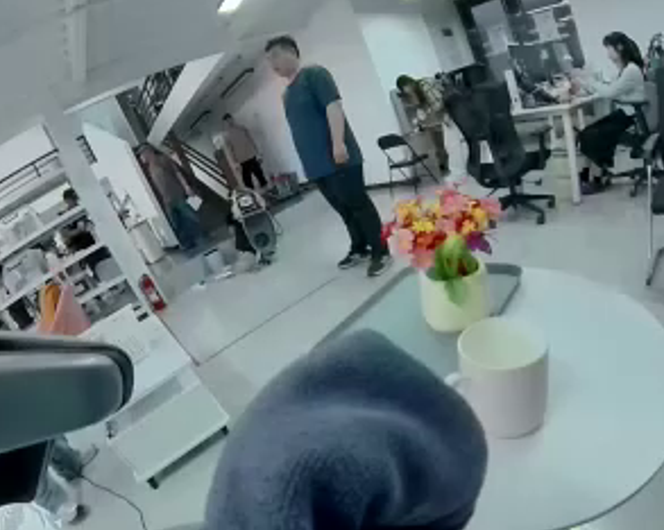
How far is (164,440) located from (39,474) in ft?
4.292

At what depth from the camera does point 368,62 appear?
4.236 meters

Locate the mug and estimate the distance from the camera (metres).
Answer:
[501,374], 0.271 metres

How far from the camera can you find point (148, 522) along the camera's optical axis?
3.024ft

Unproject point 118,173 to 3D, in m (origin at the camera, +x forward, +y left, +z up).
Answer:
(4.796, 3.217, 1.596)

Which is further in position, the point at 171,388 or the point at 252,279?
the point at 252,279

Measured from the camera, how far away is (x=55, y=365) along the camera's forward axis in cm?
7.7

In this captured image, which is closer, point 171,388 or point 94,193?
point 171,388

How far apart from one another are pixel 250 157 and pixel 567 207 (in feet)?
14.614

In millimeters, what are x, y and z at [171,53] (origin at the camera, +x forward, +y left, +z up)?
(3660, 1750, 2616)

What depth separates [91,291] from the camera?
9.614ft

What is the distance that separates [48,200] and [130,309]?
9.288ft

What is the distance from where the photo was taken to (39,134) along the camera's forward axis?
3190mm

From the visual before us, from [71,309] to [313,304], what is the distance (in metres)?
1.930

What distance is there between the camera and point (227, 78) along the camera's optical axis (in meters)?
5.164

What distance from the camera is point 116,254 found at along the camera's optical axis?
3.226m

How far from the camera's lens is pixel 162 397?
114.6cm

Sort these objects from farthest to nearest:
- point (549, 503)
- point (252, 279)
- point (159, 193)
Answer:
point (159, 193)
point (252, 279)
point (549, 503)
